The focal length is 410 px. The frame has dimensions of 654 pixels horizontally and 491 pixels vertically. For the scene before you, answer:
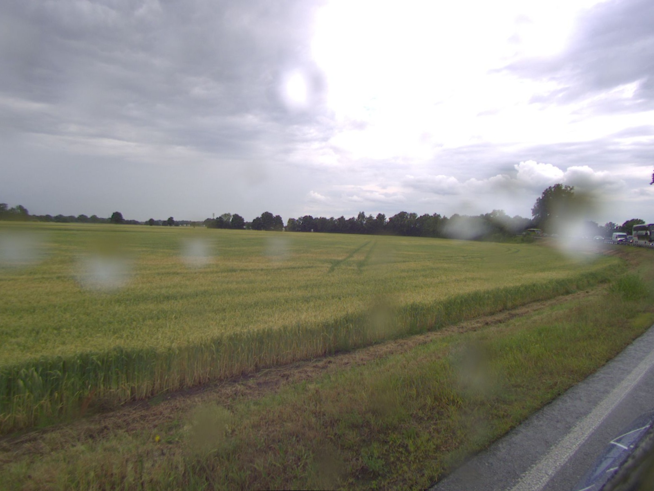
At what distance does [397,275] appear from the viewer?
2060cm

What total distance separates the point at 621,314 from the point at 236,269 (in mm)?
16327

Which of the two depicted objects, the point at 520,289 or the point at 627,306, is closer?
the point at 627,306

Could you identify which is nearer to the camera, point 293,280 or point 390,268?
point 293,280

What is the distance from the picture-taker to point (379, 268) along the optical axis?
25.6 metres

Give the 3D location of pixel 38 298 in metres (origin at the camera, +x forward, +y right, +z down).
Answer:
(10.12, -7.55, 1.34)

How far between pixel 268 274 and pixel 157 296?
8203mm

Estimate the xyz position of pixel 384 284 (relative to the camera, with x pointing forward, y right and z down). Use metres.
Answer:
(16.09, 2.20, 1.45)

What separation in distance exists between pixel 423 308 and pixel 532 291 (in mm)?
7675

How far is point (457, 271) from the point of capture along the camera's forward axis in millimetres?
23299

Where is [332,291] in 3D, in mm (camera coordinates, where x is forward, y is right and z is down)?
(13209, 146, 1449)

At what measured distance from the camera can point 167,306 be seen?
9.22m

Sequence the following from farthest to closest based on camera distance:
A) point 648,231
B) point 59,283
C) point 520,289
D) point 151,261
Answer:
point 648,231 > point 151,261 > point 520,289 > point 59,283

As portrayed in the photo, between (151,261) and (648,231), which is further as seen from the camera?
(648,231)

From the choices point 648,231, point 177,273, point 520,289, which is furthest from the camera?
point 648,231

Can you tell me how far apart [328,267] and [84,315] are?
16.6m

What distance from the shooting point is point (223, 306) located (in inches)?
385

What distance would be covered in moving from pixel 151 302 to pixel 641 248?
249 feet

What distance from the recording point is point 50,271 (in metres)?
16.6

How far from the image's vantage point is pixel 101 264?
21020 mm

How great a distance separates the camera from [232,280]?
51.4ft

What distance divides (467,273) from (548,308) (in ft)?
30.6

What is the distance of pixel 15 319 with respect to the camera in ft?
25.1
